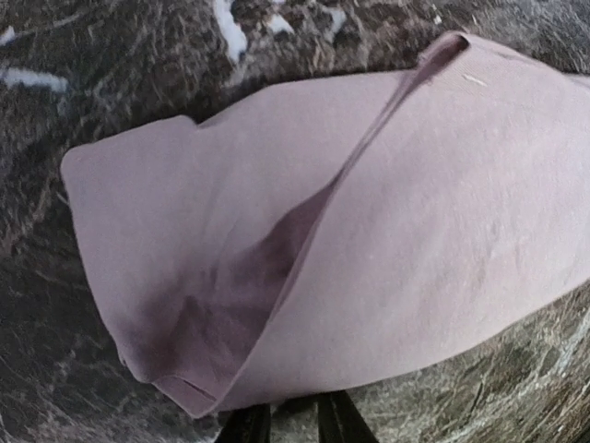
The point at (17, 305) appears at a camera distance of 8.3 centimetres.
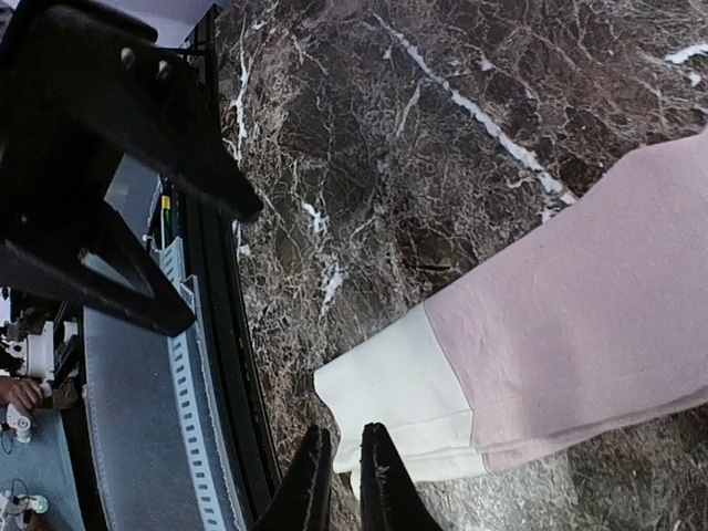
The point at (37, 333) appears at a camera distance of 73.9 centimetres.
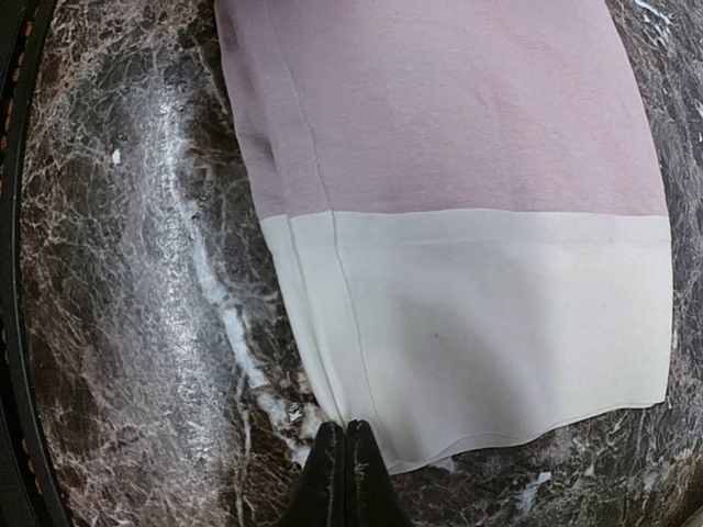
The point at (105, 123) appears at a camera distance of 10.2 centimetres.
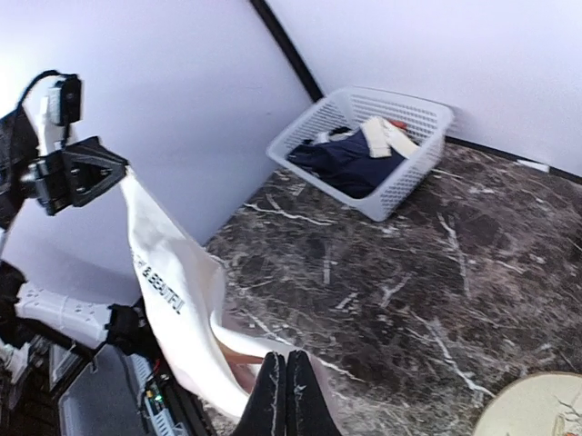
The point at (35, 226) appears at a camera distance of 58.4 centimetres.
